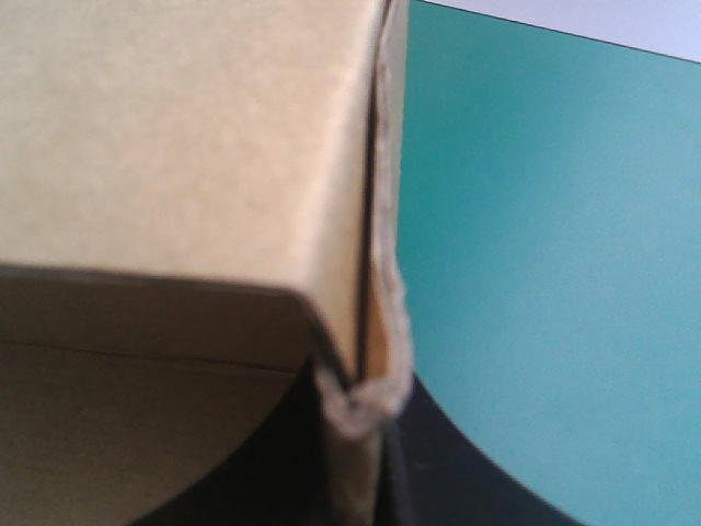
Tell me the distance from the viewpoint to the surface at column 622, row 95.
About 31.2cm.
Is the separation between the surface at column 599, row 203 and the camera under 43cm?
Yes.
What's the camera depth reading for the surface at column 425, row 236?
About 27.6cm.
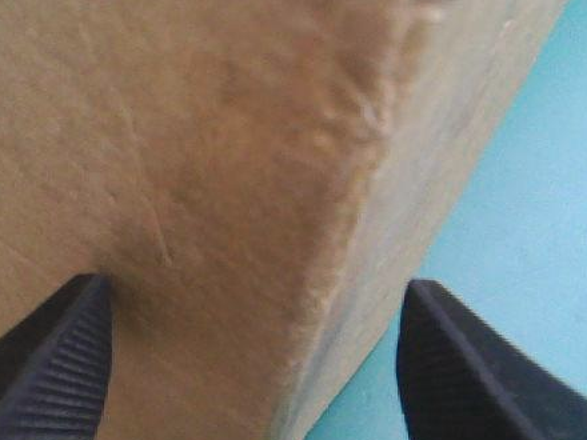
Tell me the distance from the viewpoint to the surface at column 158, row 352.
About 12.9cm.
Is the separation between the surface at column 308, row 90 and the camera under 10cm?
Yes.
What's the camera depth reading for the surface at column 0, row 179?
About 12.4cm.
